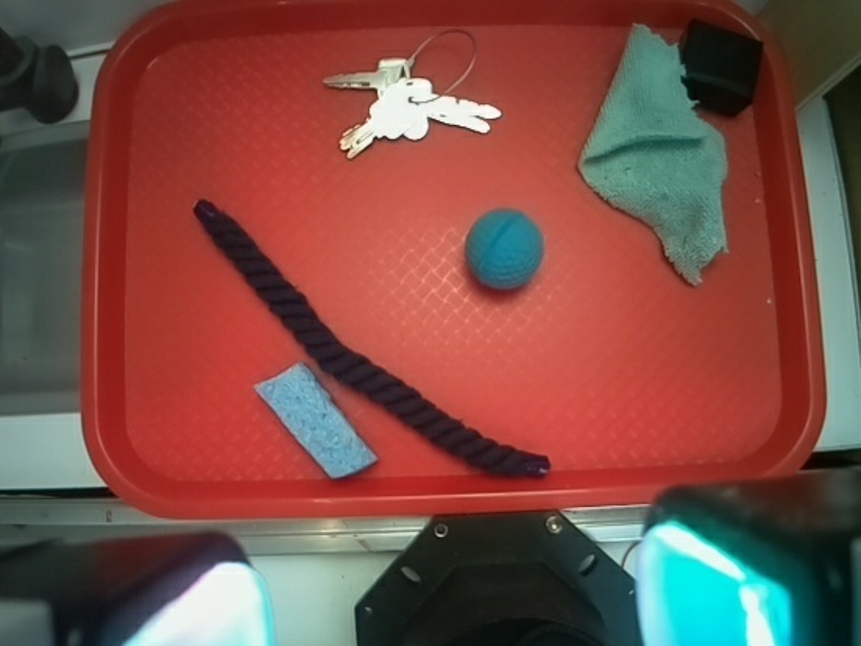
(1) What's the depth of the blue ball in this frame? (in inches) Number only.
Solution: 9.9
(2) Estimate the blue ball's real width, not how big it looks in the image. (in inches) Number only.
Solution: 1.5
(3) Quick one: depth of the tray? (in inches) Number only.
Solution: 10.9
